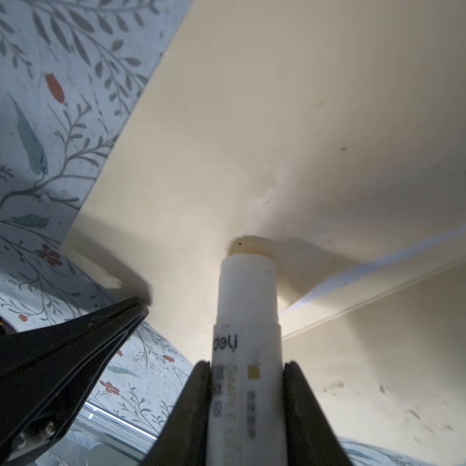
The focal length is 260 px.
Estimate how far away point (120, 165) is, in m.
0.107
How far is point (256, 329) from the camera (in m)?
0.086
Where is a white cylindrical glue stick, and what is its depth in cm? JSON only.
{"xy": [247, 414], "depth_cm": 7.3}
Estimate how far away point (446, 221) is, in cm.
8.1
